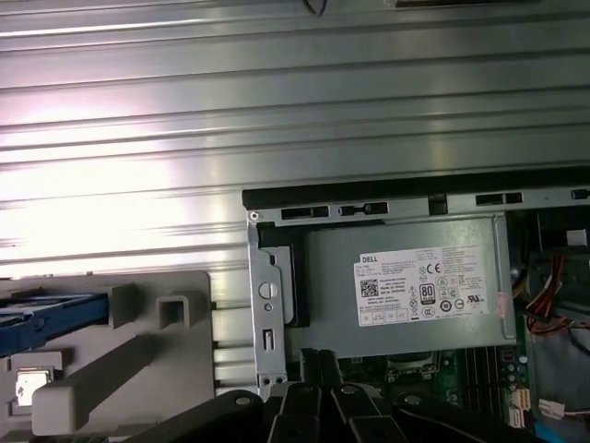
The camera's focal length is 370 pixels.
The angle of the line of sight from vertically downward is 4°.
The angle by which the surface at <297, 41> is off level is 0°.
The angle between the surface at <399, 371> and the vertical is 76°.
